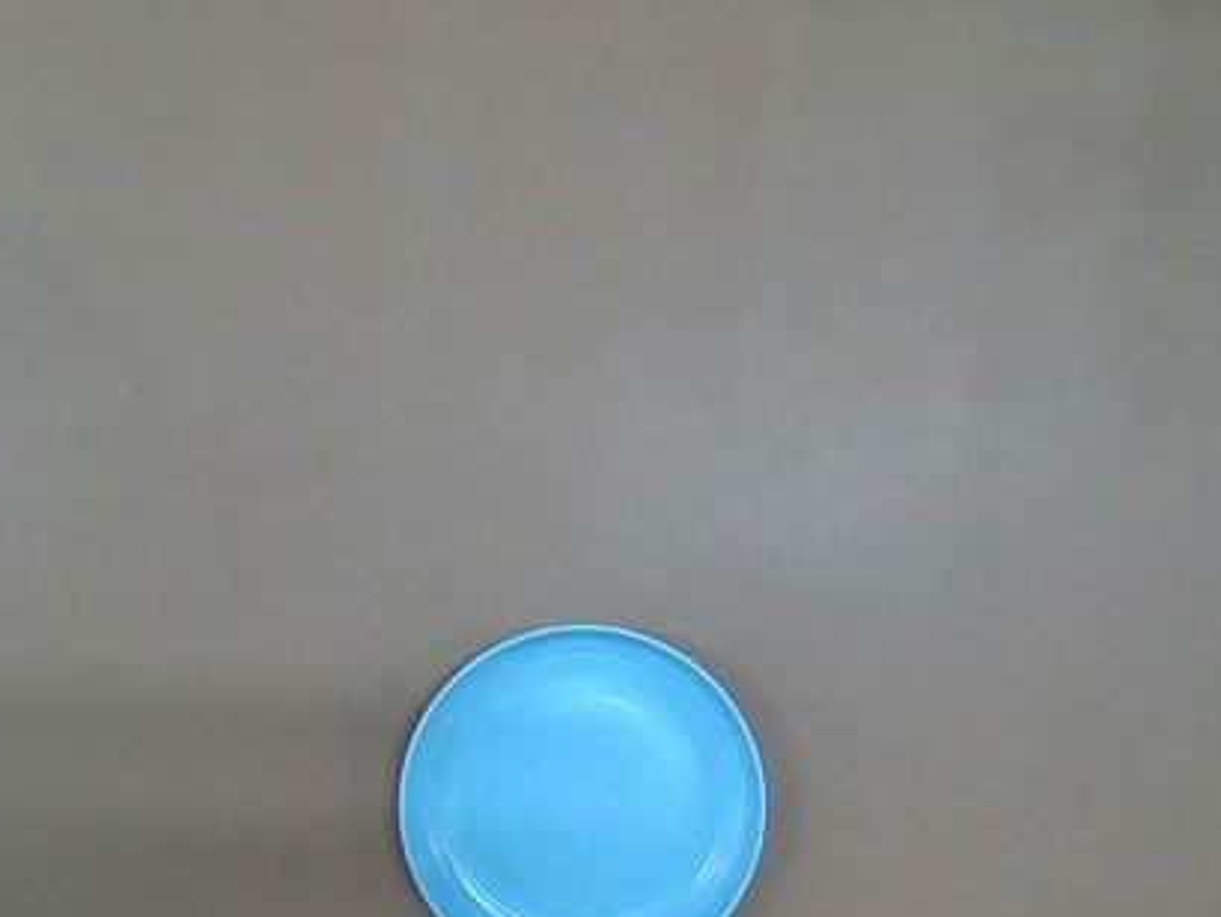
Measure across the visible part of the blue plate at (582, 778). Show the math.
Physical span ≈ 19.6 cm
Edge pixels: (400, 806), (763, 806)
Span in the image = 763 - 400 = 363 px
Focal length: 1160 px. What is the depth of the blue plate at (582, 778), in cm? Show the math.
Distance = focal length × physical span / span in the image = 1160 × 19.6 / 363 = 62.6 cm
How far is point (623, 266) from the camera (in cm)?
62.9
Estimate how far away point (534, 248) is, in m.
0.629
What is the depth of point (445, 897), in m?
0.628
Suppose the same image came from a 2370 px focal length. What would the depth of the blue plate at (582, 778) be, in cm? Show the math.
Distance = focal length × physical span / span in the image = 2370 × 19.6 / 363 = 128.0 cm
